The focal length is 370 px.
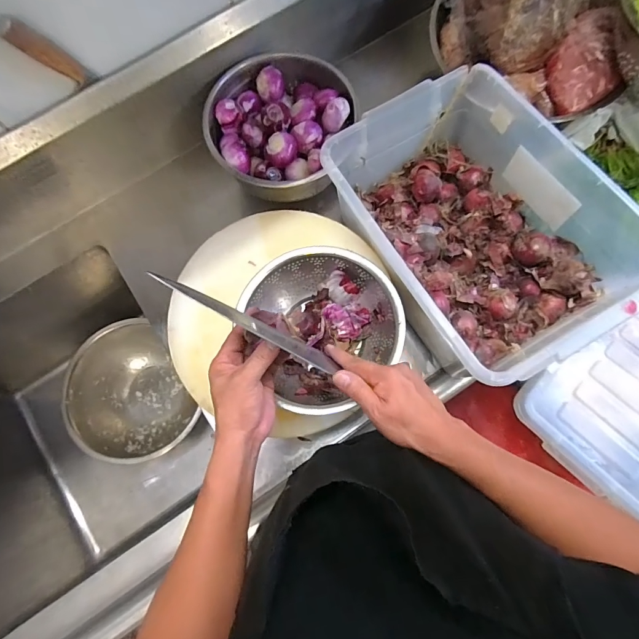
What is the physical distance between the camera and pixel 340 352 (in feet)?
1.411

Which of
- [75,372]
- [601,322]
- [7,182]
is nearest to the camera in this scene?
[601,322]

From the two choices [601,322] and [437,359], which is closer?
[601,322]

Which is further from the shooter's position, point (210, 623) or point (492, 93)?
point (492, 93)

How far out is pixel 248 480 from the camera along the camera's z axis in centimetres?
38.8

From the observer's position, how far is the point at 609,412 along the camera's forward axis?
2.316 feet

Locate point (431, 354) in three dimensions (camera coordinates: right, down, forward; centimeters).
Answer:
(19.4, 6.0, 63.8)

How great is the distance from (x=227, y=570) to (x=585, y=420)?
0.697 metres

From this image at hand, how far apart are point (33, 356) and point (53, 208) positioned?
0.524 meters

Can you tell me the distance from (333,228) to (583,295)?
39.9 centimetres

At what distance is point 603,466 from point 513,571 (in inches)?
23.67

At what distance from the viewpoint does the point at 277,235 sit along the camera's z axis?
1.985ft

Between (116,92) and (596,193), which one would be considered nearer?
(596,193)

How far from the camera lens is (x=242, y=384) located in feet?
1.250

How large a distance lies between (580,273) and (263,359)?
46.9 cm

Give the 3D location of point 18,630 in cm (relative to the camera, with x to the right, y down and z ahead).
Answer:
(-47.1, 48.6, 57.4)

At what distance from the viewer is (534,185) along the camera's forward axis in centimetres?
57.5

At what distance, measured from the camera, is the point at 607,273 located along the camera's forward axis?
0.540 metres

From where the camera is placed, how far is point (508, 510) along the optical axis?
34.7 centimetres

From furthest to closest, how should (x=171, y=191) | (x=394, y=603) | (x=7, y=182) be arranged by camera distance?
(x=171, y=191) → (x=7, y=182) → (x=394, y=603)

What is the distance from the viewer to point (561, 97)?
59.9 cm

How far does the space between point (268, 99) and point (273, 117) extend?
0.078 metres

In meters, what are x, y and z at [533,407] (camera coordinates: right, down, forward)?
(0.413, 0.169, 0.709)
